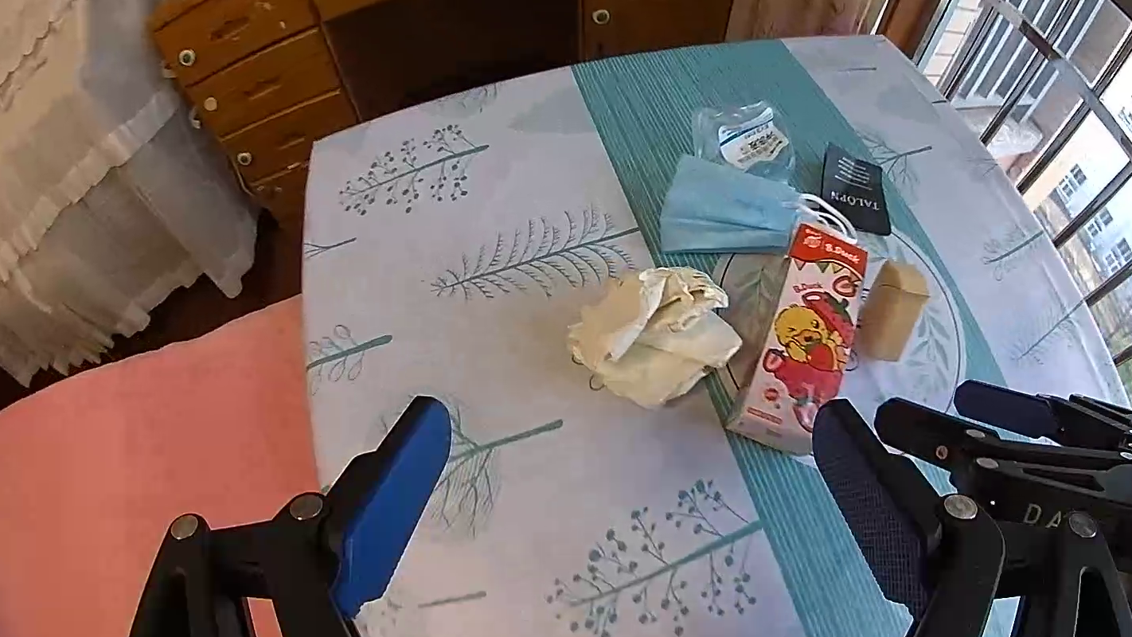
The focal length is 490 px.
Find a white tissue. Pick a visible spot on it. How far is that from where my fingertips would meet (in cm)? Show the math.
Where the fingertips would meet: pixel (628, 403), depth ≈ 13.1 cm
White tissue: pixel (664, 331), depth ≈ 25.0 cm
Forward = object depth − fingertip depth = 25.0 − 13.1 = 11.9 cm
Right of the fingertips ≈ 1.8 cm
Down from the fingertips ≈ -0.6 cm
Distance = √(forward² + right² + down²) = √(11.9² + 1.8² + (-0.6)²) = 12.1 cm
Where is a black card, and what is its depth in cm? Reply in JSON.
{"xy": [849, 184], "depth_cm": 36.9}
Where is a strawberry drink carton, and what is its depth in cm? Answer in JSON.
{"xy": [801, 363], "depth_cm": 26.1}
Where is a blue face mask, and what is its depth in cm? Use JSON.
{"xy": [717, 209], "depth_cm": 32.0}
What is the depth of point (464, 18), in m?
0.799
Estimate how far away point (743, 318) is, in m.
0.317
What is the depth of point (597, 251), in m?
0.337
